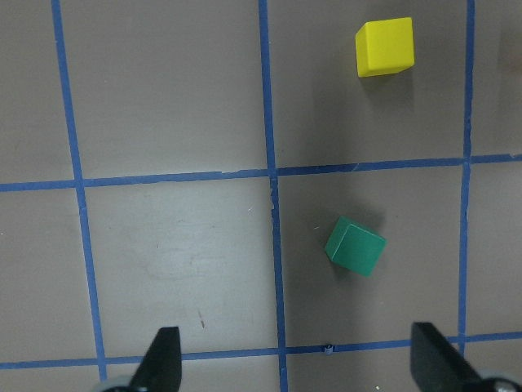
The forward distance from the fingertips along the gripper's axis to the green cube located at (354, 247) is 10.7 inches.
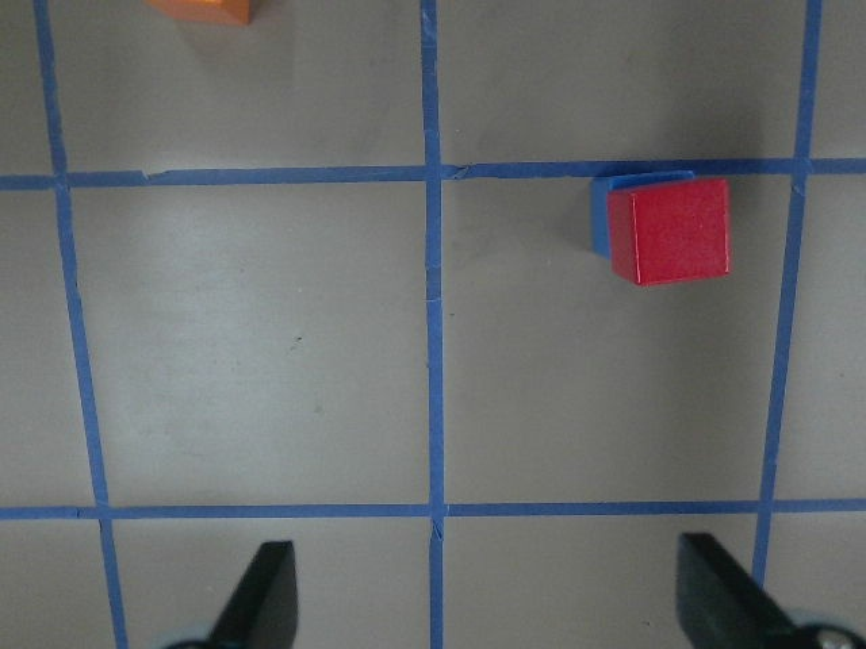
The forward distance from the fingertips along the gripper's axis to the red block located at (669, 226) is 6.6 inches.
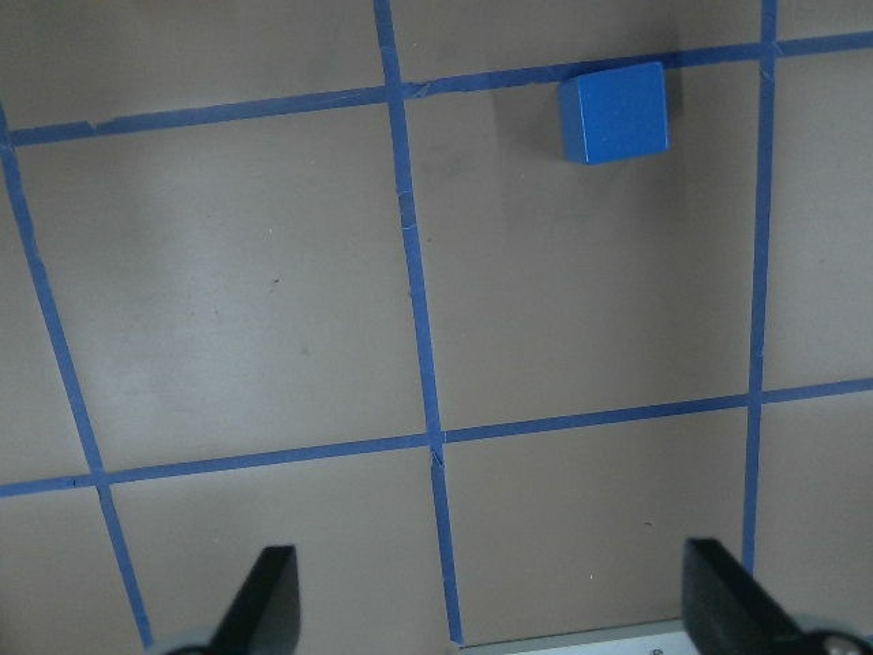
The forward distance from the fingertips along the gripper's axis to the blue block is 8.4 inches.
